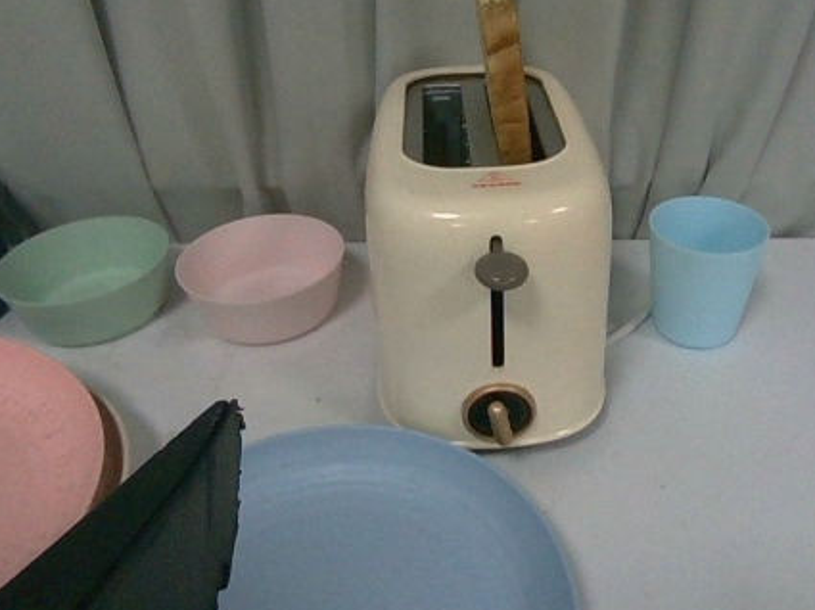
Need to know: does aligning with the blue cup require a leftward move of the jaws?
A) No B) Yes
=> A
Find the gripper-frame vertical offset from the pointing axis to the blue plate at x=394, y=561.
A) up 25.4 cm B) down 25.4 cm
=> B
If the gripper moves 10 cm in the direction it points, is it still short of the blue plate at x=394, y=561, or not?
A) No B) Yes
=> B
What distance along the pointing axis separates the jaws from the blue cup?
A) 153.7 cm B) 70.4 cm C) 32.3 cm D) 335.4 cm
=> C
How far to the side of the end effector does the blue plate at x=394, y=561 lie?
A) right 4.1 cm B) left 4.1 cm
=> B
